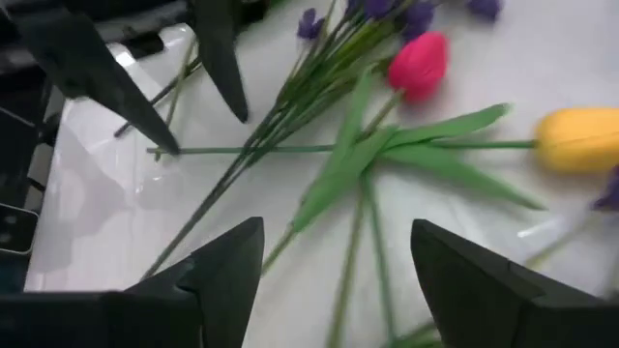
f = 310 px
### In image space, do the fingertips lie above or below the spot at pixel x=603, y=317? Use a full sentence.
The fingertips appear above the spot at pixel x=603, y=317 in the camera image.

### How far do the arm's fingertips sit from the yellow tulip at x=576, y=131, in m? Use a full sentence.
Right now, the yellow tulip at x=576, y=131 is 0.137 meters from the gripper tips.

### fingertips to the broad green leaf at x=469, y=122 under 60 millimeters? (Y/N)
N

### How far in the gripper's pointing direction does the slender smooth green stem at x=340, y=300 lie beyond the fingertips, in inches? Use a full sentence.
The fingertips would come level with the slender smooth green stem at x=340, y=300 after a forward move of 1.9 inches.

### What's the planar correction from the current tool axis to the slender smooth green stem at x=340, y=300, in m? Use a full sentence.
The in-plane displacement from the gripper axis to the slender smooth green stem at x=340, y=300 amounts to 0.007 meters right and 0.076 meters down.

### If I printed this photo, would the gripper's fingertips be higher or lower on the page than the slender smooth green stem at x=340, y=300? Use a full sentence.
The gripper's fingertips are higher in the photo.

